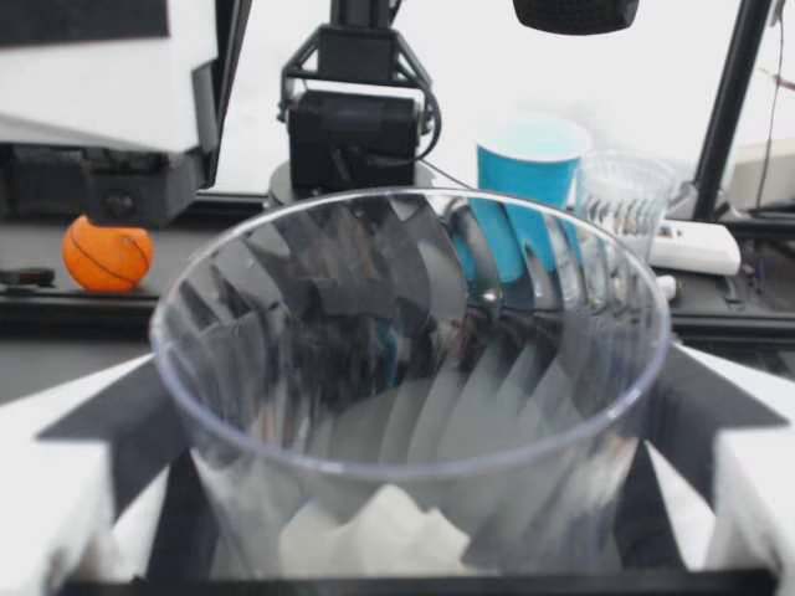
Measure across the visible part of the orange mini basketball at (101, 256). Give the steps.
Physical span ≈ 6.4 cm
Edges: (62, 248), (152, 267)
Span in the image = √((152 - 62)² + (267 - 248)²) = 92 px
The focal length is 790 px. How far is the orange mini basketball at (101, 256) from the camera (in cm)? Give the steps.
Distance from the camera = focal length × physical span / span in the image = 790 × 6.4 / 92 = 55.0 cm
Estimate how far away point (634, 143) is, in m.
0.80
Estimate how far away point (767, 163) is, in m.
0.76
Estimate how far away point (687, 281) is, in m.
0.68
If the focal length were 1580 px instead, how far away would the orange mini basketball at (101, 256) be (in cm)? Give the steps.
Distance from the camera = focal length × physical span / span in the image = 1580 × 6.4 / 92 = 109.9 cm
